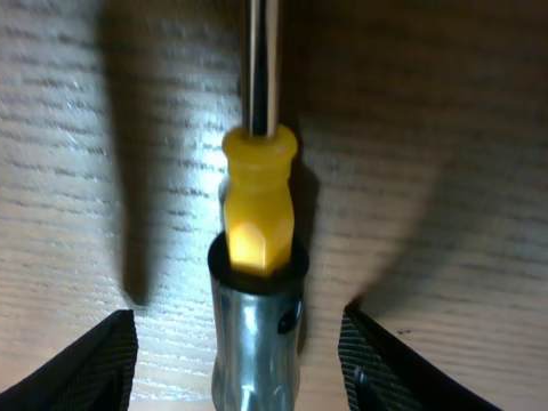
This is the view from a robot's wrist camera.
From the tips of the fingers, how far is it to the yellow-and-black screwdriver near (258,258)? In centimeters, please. about 4.1 centimeters
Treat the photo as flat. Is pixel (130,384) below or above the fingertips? below
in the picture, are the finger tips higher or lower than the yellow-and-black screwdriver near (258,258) lower
